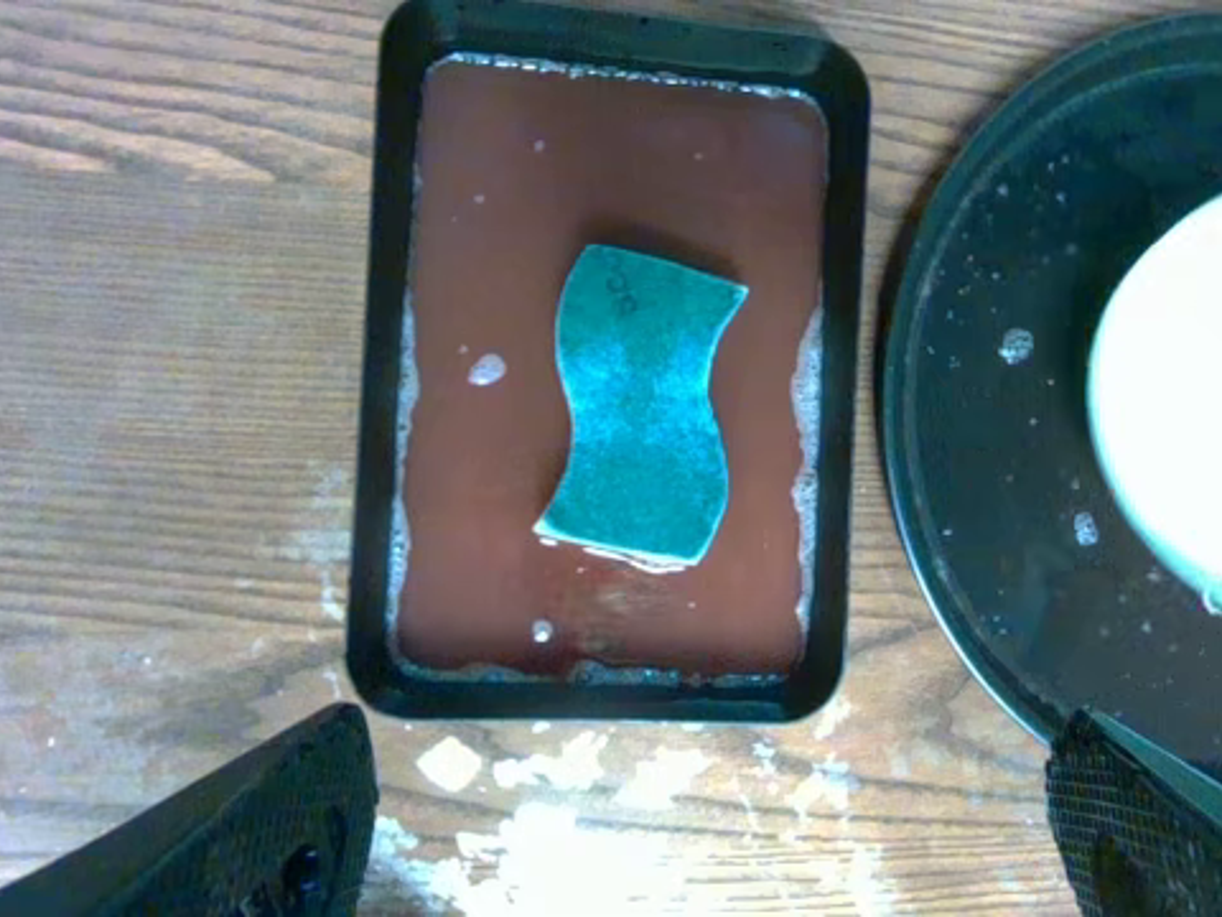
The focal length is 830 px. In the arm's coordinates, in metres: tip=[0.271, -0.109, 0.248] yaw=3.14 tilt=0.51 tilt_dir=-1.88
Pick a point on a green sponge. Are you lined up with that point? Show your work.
Green sponge: at (647, 309)
Spot straight below the gripper: (610, 559)
Offset right in the picture ≈ 0.012 m
Offset up in the picture ≈ 0.099 m
Picture right, in the arm's axes = (cos(yaw), sin(yaw)) = (cos(3.14), sin(3.14)) = (-1.000, 0.002)
Picture up, in the arm's axes = (-sin(yaw), cos(yaw)) = (-0.002, -1.000)
Move = offset right · picture right + offset up · picture up = 0.012 · (-1.000, 0.002) + 0.099 · (-0.002, -1.000) = (-0.012, -0.099) m
New position = tip + move = (0.271, -0.109) + (-0.012, -0.099) = (0.259, -0.208) m
Length of the move = √((-0.012)² + (-0.099)²) = 0.100 m
Lined up (within 0.02 m)? 0.100 ≥ 0.02, so no
